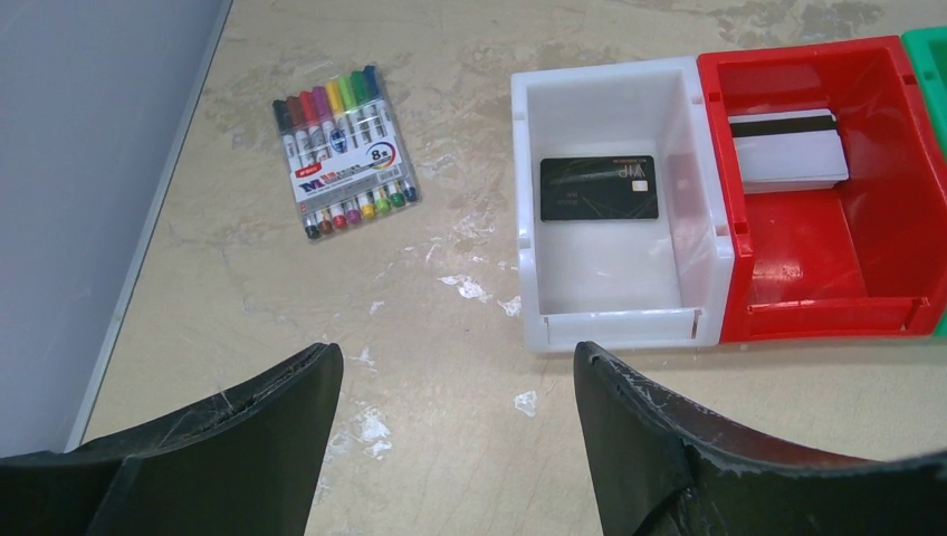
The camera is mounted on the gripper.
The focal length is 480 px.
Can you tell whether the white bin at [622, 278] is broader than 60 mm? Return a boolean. true
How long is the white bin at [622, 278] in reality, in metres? Roughly 0.184 m.
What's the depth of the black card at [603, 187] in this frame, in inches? 14.4 in or so.
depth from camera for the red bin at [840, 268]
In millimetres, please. The camera is 326 mm from the red bin at [840, 268].
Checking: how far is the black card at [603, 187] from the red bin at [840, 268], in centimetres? Roughly 17.0 cm in a straight line.
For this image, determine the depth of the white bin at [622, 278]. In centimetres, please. Roughly 34.7 cm.
